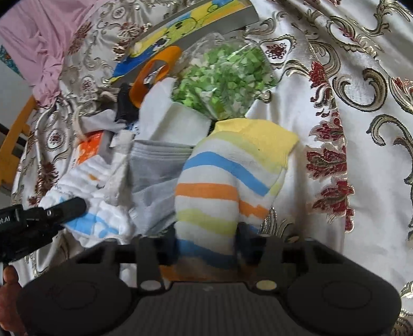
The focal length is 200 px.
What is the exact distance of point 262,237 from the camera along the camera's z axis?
90 millimetres

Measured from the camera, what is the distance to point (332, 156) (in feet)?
0.426

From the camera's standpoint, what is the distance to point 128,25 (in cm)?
47.8

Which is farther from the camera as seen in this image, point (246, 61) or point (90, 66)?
point (90, 66)

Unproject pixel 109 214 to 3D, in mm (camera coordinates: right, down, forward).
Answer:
(-99, 46, 180)

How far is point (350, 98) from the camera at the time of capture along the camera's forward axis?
150 millimetres

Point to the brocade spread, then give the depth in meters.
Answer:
(352, 129), 0.140 meters

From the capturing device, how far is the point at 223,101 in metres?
0.184

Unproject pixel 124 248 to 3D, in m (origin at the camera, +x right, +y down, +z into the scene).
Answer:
(-0.037, 0.036, 0.079)

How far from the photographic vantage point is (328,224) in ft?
0.362

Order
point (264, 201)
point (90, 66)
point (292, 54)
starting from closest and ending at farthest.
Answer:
point (264, 201) → point (292, 54) → point (90, 66)

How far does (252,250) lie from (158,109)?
175 mm

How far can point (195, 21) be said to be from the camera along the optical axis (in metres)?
0.409

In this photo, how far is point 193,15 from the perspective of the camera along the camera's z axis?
0.434 metres

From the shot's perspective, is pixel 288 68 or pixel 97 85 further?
pixel 97 85

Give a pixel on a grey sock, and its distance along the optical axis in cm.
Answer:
(156,177), 17.2 cm

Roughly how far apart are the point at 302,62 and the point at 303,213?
0.161 m

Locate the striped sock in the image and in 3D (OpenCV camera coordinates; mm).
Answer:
(228, 182), at (14, 9, 123)

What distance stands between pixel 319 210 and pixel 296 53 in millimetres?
176

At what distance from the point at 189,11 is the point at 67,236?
0.611 meters
